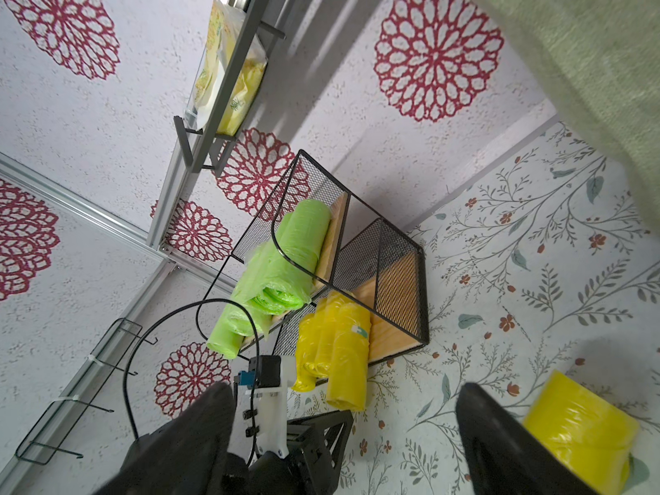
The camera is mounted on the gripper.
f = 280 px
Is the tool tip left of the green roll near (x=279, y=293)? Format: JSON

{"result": false}

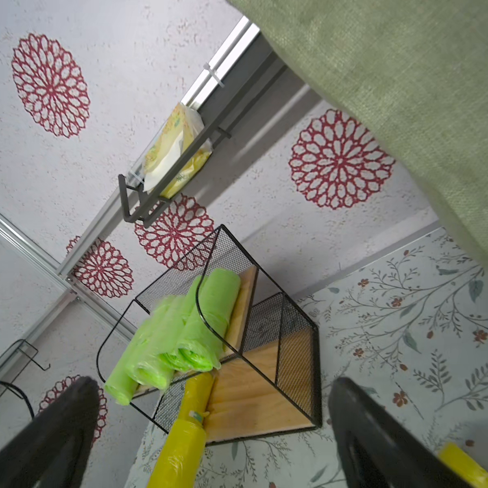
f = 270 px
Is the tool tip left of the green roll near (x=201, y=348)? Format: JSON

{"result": false}

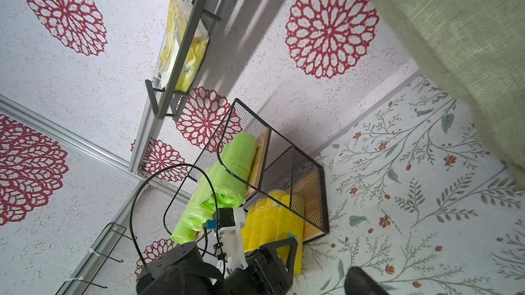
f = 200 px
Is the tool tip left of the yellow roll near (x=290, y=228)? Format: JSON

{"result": true}

